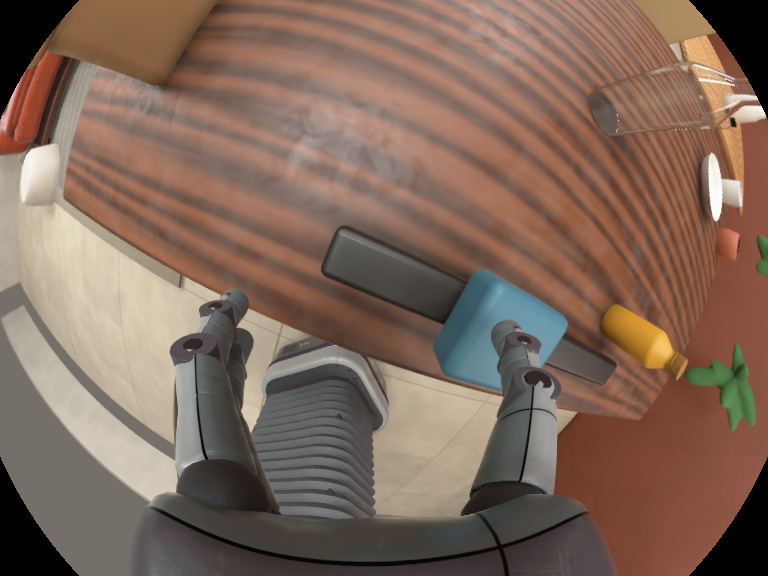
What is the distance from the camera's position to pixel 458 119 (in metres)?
0.218

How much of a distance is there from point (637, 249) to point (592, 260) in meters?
0.136

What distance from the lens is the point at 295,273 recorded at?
264 millimetres

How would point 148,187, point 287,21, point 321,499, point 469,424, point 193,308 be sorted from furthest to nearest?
point 469,424
point 193,308
point 321,499
point 148,187
point 287,21

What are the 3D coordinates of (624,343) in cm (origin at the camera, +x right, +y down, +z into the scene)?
(36.5, 8.4, 25.3)

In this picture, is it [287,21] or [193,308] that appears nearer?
[287,21]

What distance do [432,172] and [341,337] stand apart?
210 millimetres

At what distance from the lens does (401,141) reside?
22.5 centimetres

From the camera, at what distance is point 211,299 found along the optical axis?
40.75 inches

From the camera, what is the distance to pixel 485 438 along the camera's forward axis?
144.6 cm

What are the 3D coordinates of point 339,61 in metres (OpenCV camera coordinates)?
(-0.047, -0.241, 0.190)

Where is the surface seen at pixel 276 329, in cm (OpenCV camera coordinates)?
(-50.2, 19.4, 109.8)

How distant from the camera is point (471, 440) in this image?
4.721 feet

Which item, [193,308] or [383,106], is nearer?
[383,106]

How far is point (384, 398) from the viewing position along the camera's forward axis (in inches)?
40.06

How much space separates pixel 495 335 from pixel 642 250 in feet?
1.418

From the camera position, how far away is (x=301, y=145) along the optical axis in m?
0.221

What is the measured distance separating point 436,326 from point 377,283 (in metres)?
0.108

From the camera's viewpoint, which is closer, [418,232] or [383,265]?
[383,265]

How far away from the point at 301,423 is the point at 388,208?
0.721 m

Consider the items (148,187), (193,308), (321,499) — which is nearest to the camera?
(148,187)

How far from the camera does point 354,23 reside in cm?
17.1

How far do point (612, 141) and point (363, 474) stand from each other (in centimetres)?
96.4
